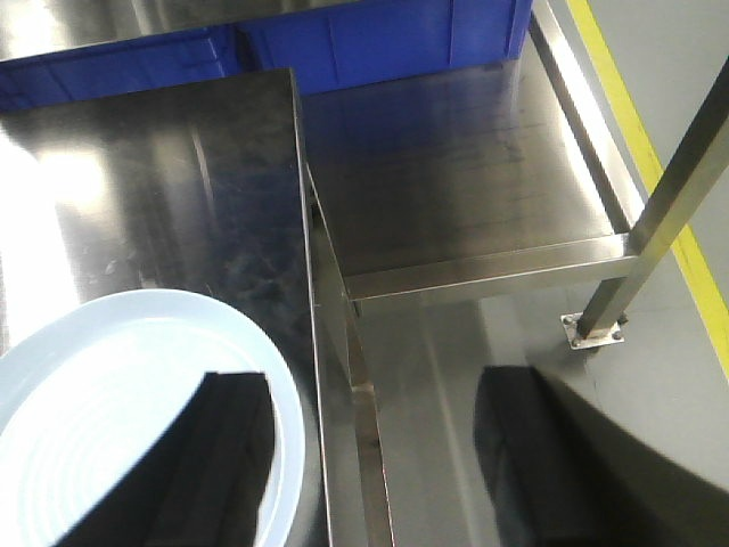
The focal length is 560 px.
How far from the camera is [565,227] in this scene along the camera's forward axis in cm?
79.9

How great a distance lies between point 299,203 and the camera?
0.355 metres

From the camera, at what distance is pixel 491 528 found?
0.952m

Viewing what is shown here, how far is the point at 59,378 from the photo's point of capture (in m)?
0.300

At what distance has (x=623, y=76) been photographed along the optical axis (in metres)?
1.538

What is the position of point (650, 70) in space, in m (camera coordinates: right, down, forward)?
(0.760, -0.483, 1.537)

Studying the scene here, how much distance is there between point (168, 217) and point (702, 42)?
65.92 inches

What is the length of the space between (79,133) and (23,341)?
0.175 metres

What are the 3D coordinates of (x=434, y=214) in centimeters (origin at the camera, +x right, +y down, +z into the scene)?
(10.2, -5.4, 84.0)

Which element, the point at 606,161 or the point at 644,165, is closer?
the point at 606,161

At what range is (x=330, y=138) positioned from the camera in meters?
0.952

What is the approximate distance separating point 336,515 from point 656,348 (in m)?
0.970

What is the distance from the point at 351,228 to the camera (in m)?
0.845

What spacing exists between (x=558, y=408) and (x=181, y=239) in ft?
0.957

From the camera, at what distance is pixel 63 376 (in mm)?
301

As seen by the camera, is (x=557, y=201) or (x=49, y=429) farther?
(x=557, y=201)

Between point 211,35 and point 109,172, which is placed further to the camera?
point 211,35

